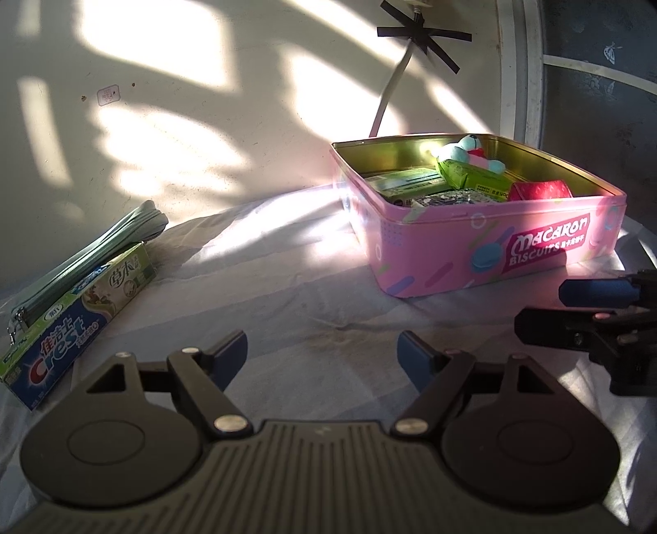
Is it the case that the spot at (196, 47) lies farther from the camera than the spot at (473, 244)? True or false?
True
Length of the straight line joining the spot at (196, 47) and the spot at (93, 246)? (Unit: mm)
298 mm
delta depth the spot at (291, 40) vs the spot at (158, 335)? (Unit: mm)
144 mm
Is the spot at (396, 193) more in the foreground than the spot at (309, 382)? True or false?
False
